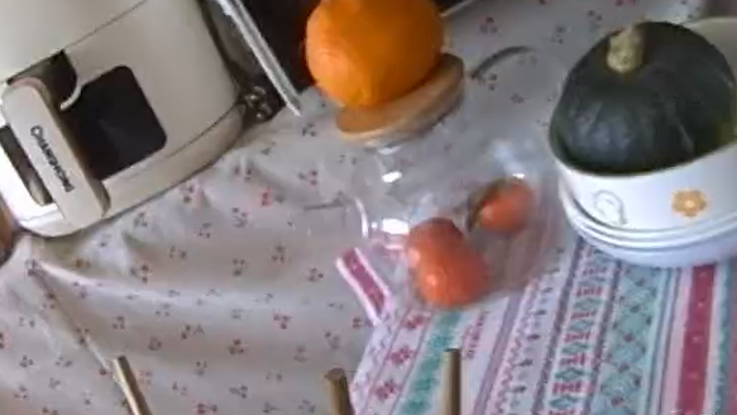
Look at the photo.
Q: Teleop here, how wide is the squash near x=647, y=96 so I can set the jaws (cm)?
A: 10.3 cm
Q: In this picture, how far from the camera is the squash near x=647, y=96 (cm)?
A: 48.2 cm
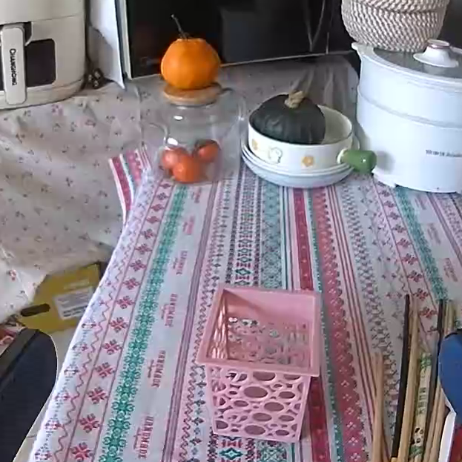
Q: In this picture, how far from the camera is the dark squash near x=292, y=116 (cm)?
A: 61.2 cm
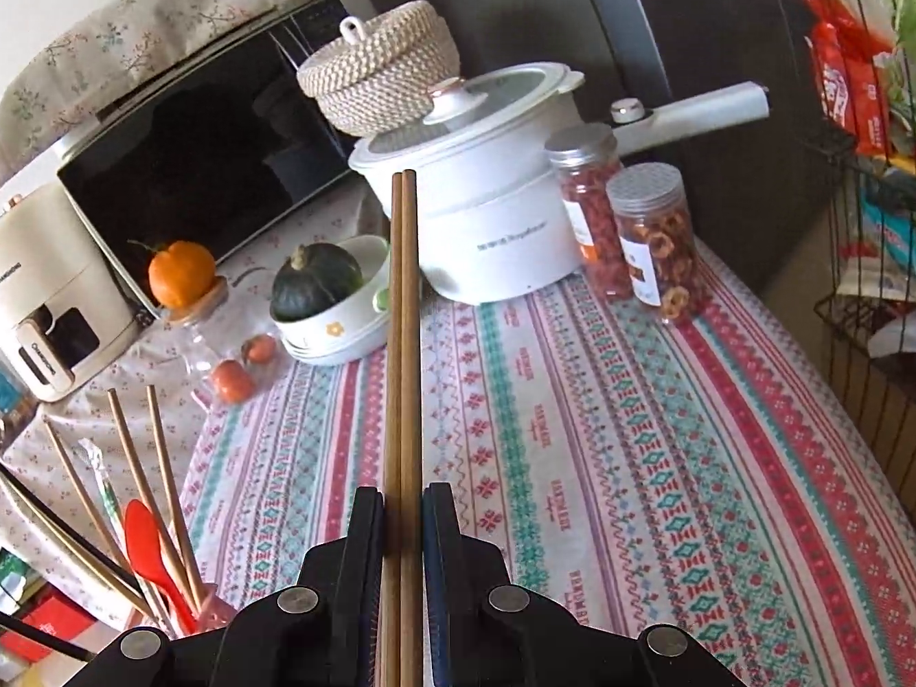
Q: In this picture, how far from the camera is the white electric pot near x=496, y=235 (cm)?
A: 43.2 cm
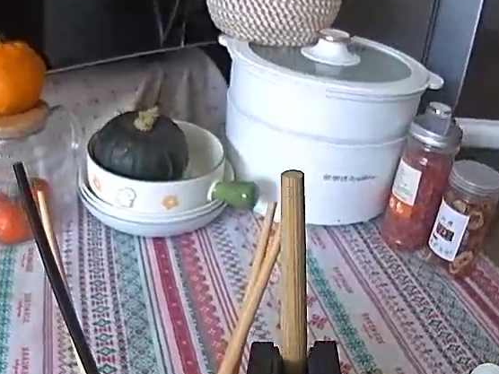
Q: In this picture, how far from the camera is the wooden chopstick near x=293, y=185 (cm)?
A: 14.8 cm
